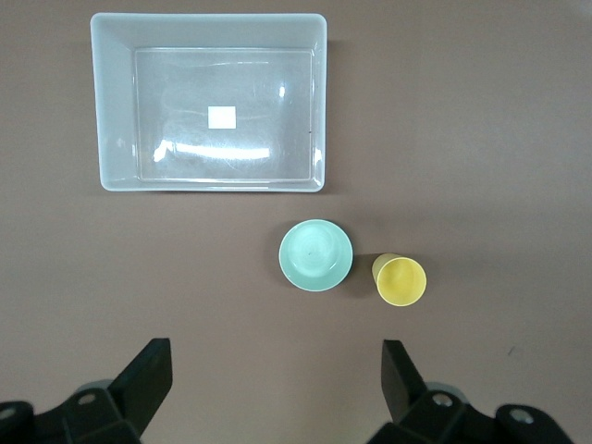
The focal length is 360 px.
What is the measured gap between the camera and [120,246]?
2.027 ft

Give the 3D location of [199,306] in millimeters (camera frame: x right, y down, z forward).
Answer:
(-176, 143, 633)

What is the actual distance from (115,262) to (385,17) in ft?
2.003

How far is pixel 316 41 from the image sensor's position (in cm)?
53.8

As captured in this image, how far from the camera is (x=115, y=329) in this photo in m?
0.637

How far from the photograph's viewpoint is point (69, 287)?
0.626 metres

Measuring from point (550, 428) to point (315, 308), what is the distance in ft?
1.817

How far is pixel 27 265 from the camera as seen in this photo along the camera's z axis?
62.0 centimetres

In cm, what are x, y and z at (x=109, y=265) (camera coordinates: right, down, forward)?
(-33.0, 7.0, 62.2)

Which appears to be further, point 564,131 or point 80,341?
point 80,341

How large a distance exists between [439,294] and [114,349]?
59.2 centimetres

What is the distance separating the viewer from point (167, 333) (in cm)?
63.9

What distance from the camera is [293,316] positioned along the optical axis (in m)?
0.638

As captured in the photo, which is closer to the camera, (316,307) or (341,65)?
(341,65)

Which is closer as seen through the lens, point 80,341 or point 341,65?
point 341,65

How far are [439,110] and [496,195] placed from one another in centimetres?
17.5

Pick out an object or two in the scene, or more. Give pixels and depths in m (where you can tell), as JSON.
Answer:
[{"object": "small yellow plastic cup", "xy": [400, 280], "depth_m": 0.607}, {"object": "clear rectangular plastic tub", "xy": [111, 102]}]

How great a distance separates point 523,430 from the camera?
0.090m
